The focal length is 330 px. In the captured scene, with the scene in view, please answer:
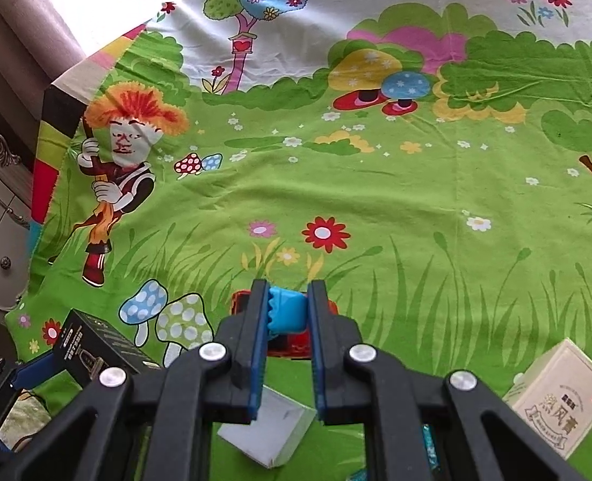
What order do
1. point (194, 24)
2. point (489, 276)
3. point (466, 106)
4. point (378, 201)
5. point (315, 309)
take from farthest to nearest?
point (194, 24) > point (466, 106) > point (378, 201) > point (489, 276) > point (315, 309)

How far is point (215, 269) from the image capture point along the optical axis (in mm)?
279

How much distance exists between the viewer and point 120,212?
34.2 centimetres

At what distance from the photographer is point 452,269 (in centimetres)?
22.2

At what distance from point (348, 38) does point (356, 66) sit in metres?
0.041

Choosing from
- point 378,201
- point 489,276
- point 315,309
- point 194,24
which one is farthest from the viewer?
point 194,24

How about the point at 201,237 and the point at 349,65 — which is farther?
the point at 349,65

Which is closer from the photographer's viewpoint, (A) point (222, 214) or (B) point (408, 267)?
(B) point (408, 267)

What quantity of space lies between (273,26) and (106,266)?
0.366 meters

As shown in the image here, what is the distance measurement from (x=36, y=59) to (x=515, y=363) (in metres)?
0.727

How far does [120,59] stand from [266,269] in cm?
34.0

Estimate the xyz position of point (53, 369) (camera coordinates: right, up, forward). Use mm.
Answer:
(-172, -99, 178)

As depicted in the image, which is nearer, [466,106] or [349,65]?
[466,106]

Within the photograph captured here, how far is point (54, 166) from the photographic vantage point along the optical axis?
0.305 metres

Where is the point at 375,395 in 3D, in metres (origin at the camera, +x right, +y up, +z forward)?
(0.018, -0.036, 0.068)

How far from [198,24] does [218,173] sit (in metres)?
0.258

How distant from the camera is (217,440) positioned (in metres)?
0.201

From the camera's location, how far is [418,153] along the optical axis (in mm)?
291

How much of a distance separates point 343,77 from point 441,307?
0.938ft

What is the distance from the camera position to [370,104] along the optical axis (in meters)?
0.340

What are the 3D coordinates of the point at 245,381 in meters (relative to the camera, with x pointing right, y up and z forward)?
(-0.012, -0.036, 0.077)

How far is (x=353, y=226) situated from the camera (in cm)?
26.8

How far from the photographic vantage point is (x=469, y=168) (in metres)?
0.264
